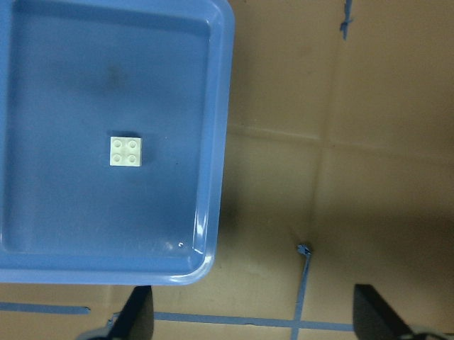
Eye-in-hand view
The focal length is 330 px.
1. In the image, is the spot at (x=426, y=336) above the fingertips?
No
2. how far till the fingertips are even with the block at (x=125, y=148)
9.2 inches
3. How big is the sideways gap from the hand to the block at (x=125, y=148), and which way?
Left by 5.3 inches
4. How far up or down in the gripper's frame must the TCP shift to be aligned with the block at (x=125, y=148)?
Up by 2.3 inches
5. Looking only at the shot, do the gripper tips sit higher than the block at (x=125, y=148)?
No
